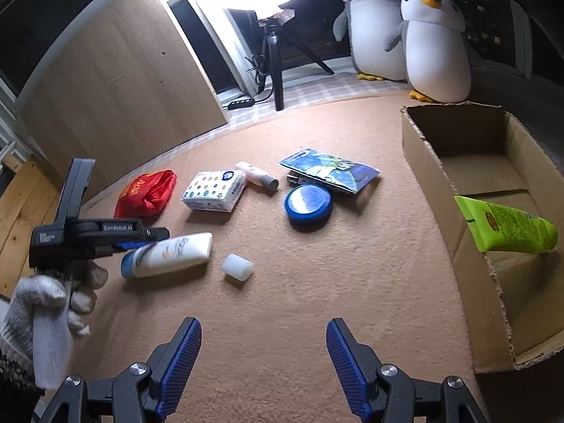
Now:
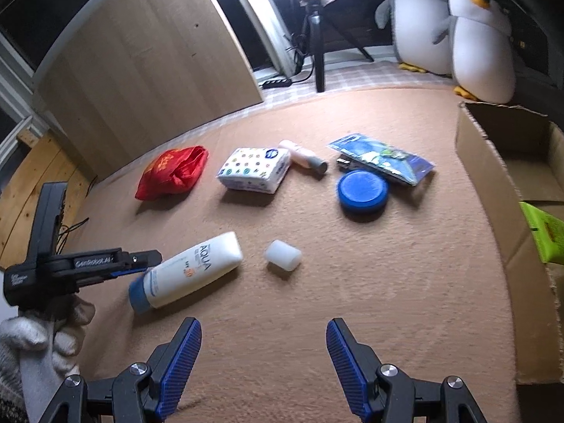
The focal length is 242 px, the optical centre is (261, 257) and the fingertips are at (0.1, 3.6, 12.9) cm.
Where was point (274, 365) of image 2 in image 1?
[233, 364]
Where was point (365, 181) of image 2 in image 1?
[310, 194]
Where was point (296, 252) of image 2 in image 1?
[248, 264]
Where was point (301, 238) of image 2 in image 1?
[253, 250]
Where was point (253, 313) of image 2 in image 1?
[213, 320]
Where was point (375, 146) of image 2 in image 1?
[323, 159]
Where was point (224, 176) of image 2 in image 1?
[187, 198]
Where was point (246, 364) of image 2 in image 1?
[209, 364]
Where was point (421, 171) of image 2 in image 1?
[365, 179]
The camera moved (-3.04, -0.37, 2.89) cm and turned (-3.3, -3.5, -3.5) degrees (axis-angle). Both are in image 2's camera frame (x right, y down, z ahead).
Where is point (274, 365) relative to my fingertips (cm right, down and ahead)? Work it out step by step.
Same point in image 1: (233, 364)
Lens distortion: too large to triangulate
Estimated depth ≈ 18.6 cm
Right of the camera ≈ 1.1 cm
Down from the camera ≈ 9.0 cm
Offset = (right, down, depth) - fingertips = (1.1, 9.0, 18.6) - (0.1, 3.6, 12.9) = (1.0, 5.4, 5.7) cm
If I closed now, would that point be between the fingertips? no
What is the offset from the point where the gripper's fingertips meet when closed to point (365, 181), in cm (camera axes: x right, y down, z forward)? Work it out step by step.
Same point in image 1: (310, 194)
Lens distortion: too large to triangulate
Estimated depth ≈ 21.4 cm
Right of the camera ≈ 10.3 cm
Down from the camera ≈ -7.5 cm
Offset = (right, down, depth) - fingertips = (10.3, -7.5, 21.4) - (0.1, 3.6, 12.9) = (10.2, -11.1, 8.5) cm
If I closed now, would that point be between the fingertips? no
